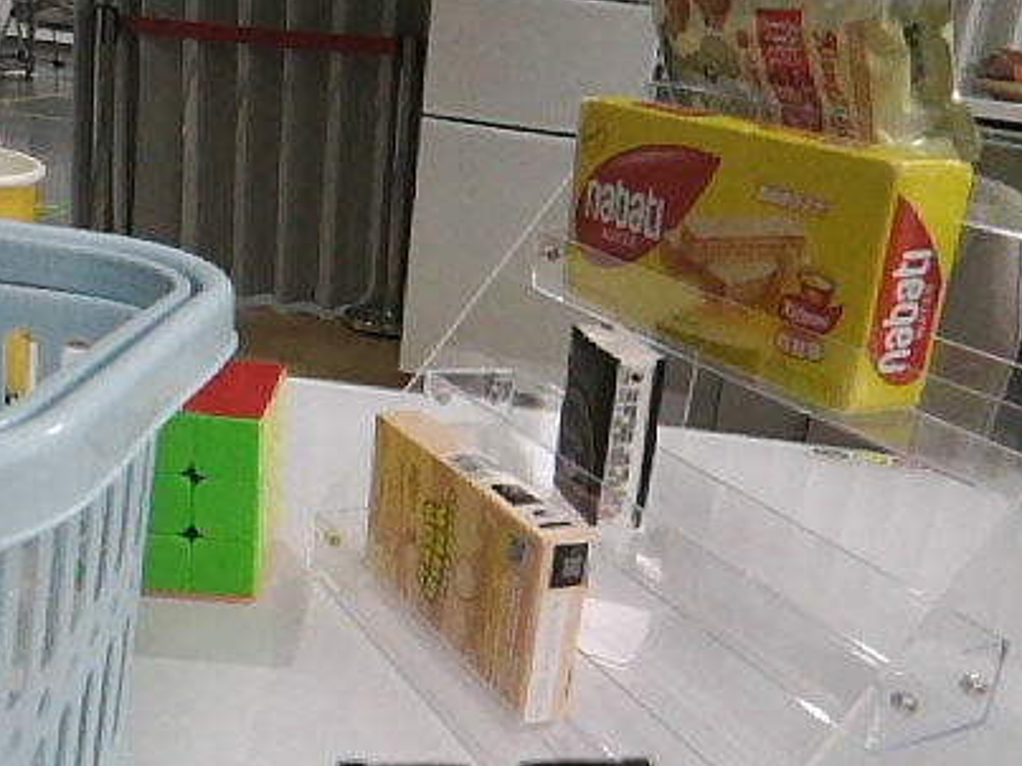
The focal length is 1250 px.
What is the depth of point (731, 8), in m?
0.523
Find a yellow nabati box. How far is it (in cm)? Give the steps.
Position in the image: (787, 254)
Edge pixels: (736, 365), (780, 128)
Span in the image = sqrt((780 - 736)**2 + (365 - 128)**2) = 241 px
True span ~ 9.1 cm
Distance from the camera = focal length * true span / span in the image = 1250 * 9.1 / 241 = 47.2 cm
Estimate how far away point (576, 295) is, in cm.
59.5
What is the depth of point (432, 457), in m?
0.542
